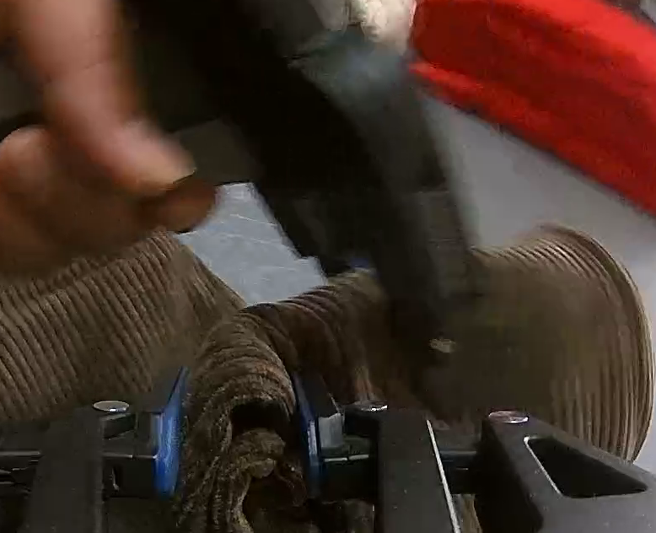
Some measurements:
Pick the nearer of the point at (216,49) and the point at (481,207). the point at (216,49)
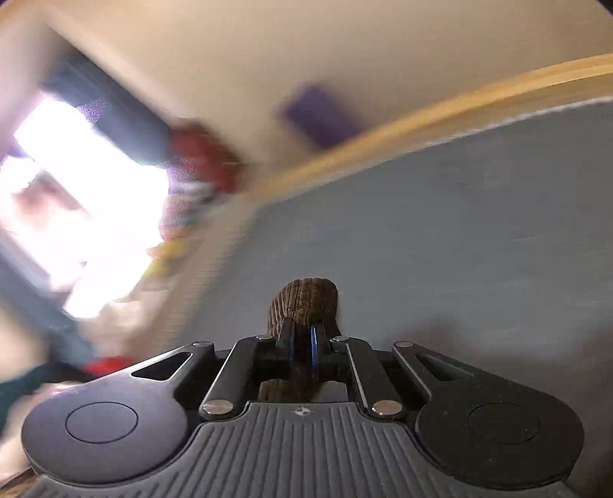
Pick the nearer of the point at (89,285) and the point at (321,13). the point at (321,13)
